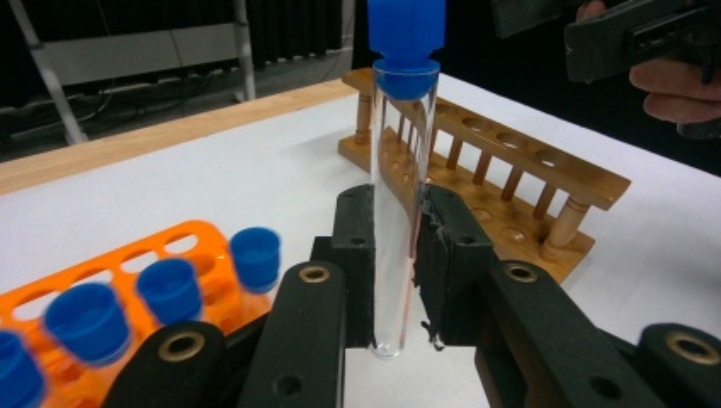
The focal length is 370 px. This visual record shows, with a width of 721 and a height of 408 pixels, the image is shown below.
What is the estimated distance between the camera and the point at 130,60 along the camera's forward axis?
1.457 m

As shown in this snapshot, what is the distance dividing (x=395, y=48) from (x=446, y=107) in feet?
0.822

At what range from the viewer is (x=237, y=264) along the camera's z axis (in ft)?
0.380

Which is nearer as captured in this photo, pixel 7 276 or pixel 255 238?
pixel 255 238

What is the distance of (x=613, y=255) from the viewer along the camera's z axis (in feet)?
0.984

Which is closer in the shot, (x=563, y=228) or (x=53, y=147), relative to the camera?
(x=563, y=228)

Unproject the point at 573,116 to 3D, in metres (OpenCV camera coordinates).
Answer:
(0.559, -0.232, 0.963)

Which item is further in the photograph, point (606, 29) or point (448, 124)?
point (448, 124)

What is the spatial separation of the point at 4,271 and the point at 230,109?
12.42 inches

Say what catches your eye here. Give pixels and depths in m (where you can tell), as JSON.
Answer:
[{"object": "blue cap", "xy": [407, 39], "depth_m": 0.062}, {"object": "clear test tube", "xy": [400, 196]}]

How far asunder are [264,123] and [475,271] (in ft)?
1.307

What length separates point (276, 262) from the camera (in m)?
0.121

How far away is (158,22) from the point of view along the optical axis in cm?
175.7

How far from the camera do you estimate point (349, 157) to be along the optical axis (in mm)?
380

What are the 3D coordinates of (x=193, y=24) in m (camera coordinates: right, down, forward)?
(-0.862, -0.926, 1.883)

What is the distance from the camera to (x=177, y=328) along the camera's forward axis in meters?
0.061

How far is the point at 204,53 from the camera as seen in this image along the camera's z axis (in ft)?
5.358

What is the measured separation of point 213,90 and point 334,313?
219.4 centimetres
